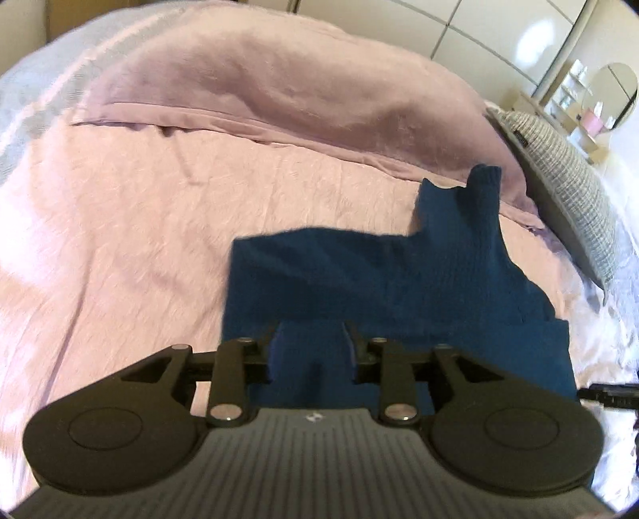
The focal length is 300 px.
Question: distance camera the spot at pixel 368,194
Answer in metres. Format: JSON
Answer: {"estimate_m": 0.336}

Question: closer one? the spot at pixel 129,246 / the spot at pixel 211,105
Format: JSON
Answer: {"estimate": "spot at pixel 129,246"}

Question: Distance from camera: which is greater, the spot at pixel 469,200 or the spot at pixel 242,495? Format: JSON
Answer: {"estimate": "spot at pixel 469,200"}

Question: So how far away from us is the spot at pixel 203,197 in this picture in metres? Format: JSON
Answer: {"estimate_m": 0.274}

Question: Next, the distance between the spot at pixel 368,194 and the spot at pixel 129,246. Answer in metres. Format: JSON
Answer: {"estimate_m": 0.257}

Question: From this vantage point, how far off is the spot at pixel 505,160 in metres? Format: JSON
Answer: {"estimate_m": 0.378}

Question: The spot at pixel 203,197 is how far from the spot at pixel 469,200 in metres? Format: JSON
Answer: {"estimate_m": 0.300}

